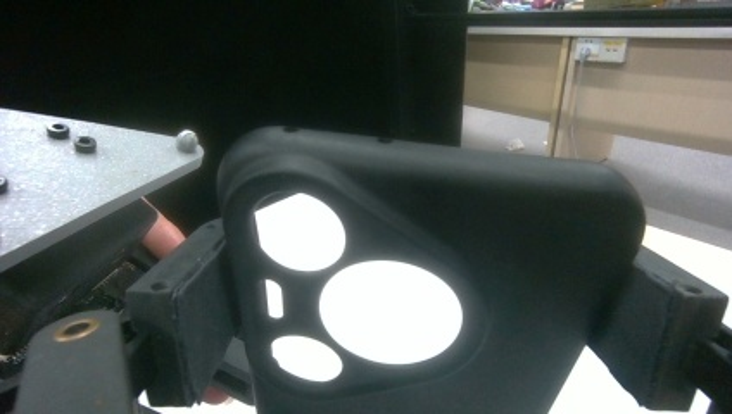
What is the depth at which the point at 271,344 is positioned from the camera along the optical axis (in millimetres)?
85

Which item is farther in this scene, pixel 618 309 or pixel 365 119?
pixel 365 119

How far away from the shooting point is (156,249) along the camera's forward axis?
0.137 meters

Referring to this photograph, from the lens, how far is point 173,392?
7.0 centimetres

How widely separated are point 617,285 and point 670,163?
2363mm

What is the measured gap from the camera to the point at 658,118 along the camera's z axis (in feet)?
4.343

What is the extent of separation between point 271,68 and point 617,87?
4.054 ft

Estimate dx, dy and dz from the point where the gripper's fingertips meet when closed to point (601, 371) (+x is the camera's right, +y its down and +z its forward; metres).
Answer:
(0.149, 0.104, 0.137)

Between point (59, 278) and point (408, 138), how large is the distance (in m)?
1.531

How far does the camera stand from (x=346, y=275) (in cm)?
7.5

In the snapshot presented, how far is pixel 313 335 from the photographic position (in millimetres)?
81

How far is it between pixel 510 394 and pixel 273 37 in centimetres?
121.6

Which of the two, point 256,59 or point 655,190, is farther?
point 655,190

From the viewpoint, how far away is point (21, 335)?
0.099 m

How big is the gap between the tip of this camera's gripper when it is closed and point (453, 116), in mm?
1405

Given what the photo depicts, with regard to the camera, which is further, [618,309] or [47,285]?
[47,285]

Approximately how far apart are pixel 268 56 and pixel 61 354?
119.4 cm

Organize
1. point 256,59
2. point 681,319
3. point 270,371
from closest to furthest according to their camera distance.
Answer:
point 681,319, point 270,371, point 256,59

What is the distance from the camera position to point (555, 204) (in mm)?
69

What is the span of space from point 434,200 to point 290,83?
1.227m

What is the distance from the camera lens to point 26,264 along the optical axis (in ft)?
0.301

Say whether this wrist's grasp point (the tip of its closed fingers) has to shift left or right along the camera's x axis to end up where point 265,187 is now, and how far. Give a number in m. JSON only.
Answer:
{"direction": "left", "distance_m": 0.028}

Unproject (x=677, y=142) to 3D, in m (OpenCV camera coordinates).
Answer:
(1.099, -0.230, 1.314)

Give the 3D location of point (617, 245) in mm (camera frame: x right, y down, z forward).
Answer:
(48, 7, 72)

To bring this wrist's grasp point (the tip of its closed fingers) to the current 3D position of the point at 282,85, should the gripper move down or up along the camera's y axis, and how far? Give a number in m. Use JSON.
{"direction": "up", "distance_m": 0.392}

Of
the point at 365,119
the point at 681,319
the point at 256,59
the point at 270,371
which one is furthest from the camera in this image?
the point at 365,119

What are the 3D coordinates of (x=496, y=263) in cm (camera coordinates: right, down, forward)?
(2.6, 1.1, 7.4)
